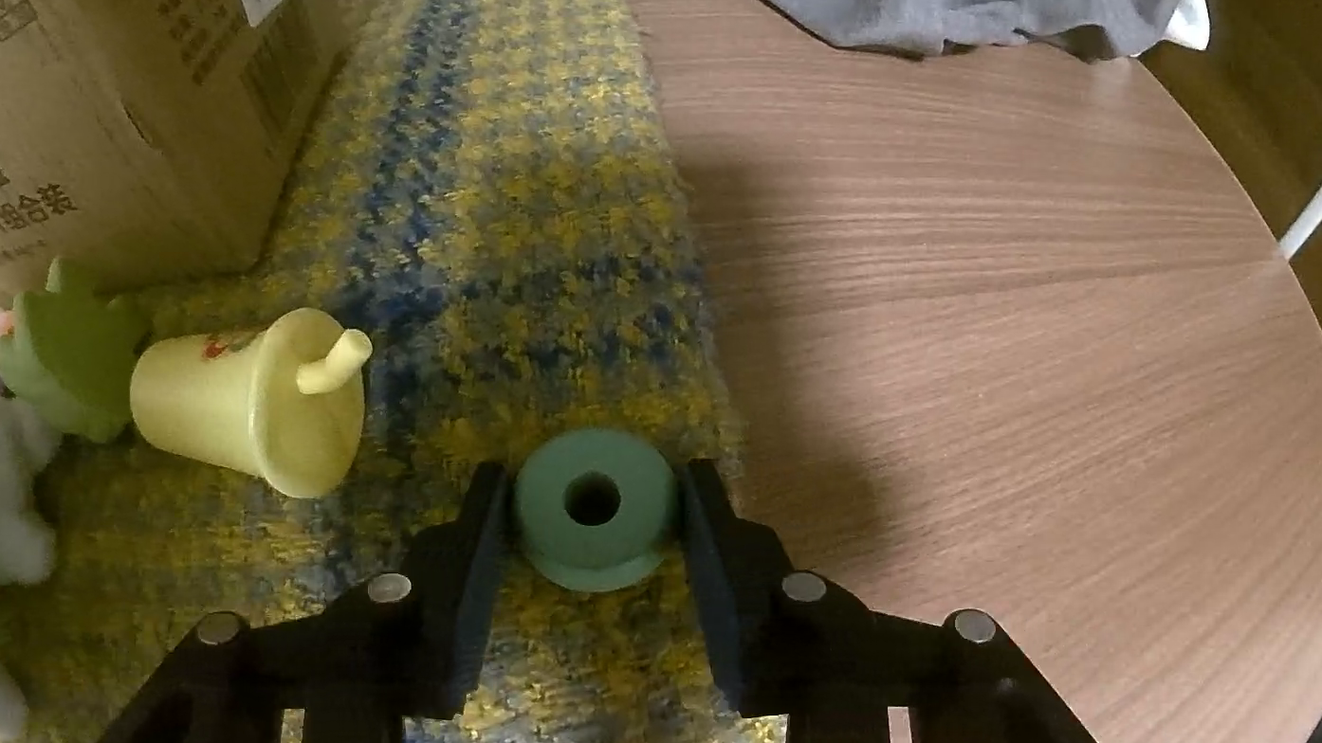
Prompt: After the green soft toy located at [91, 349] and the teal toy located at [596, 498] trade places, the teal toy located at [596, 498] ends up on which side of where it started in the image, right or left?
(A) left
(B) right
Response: A

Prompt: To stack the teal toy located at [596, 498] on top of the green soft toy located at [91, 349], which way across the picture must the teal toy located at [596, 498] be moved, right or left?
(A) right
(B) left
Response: B

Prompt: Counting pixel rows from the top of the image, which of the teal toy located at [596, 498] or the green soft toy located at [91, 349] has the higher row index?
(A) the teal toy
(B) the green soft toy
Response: A

